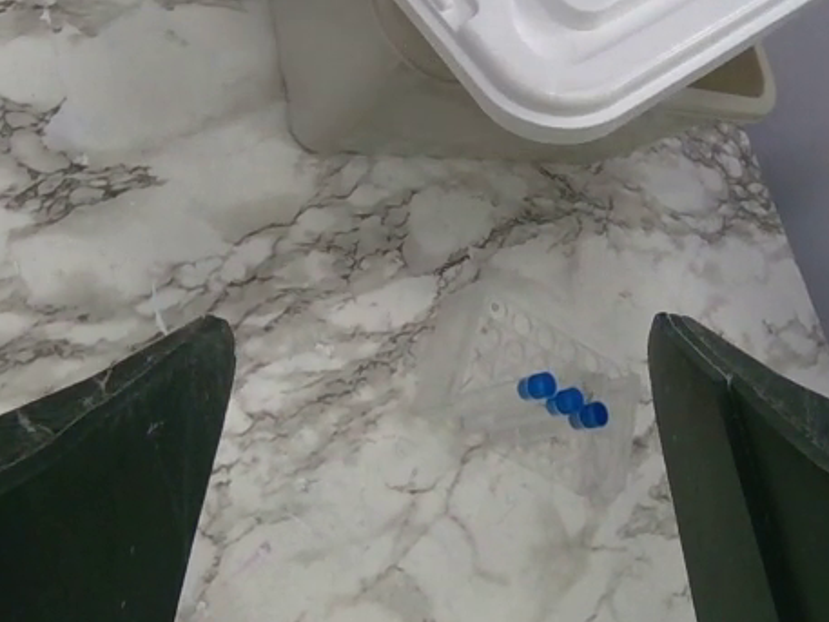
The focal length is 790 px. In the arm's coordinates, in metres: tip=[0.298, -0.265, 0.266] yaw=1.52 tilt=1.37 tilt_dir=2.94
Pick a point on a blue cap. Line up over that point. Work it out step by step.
Blue cap: at (590, 416)
Spot straight below the gripper: (106, 489)
Offset right in the picture ≈ 0.198 m
Offset up in the picture ≈ 0.041 m
Picture right, in the arm's axes = (cos(yaw), sin(yaw)) = (cos(1.52), sin(1.52)) = (0.051, 0.999)
Picture up, in the arm's axes = (-sin(yaw), cos(yaw)) = (-0.999, 0.051)
Move = offset right · picture right + offset up · picture up = 0.198 · (0.051, 0.999) + 0.041 · (-0.999, 0.051) = (-0.031, 0.200) m
Target = tip + move = (0.298, -0.265) + (-0.031, 0.200) = (0.267, -0.065) m
Distance to move = √((-0.031)² + 0.200²) = 0.202 m
Lined up to begin with (within 0.02 m)? 0.202 ≥ 0.02, so no
